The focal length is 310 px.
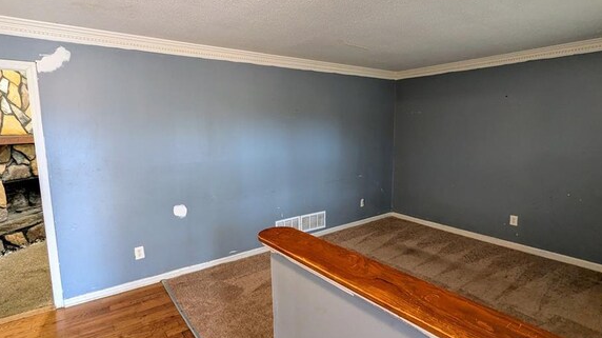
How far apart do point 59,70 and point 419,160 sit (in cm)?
410

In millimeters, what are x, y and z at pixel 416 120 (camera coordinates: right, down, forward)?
(1617, -683, 4327)

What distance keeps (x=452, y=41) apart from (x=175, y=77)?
250cm

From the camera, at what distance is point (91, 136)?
2430 millimetres

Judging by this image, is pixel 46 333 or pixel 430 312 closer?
pixel 430 312

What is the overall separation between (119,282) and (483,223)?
3968mm

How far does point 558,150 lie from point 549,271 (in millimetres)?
1201

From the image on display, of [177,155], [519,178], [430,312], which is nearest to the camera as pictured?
[430,312]

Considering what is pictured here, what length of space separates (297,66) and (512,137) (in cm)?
252

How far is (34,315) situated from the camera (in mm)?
2347

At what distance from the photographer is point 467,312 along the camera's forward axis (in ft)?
2.80

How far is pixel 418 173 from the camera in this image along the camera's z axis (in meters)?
4.38

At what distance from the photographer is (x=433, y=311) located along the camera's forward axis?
2.83 ft

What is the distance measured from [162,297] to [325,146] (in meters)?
2.40

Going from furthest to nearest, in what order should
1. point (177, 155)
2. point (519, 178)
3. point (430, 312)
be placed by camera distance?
point (519, 178) → point (177, 155) → point (430, 312)

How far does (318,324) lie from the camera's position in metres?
1.28

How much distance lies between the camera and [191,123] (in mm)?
2873

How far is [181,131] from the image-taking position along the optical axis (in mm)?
2832

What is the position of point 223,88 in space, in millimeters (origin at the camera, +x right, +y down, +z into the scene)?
(-766, -793, 3019)

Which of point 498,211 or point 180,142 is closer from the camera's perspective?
point 180,142

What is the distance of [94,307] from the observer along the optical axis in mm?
2446

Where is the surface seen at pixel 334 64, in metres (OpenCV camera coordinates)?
(0.40, -1.26, 3.71)

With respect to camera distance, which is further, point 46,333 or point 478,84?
point 478,84
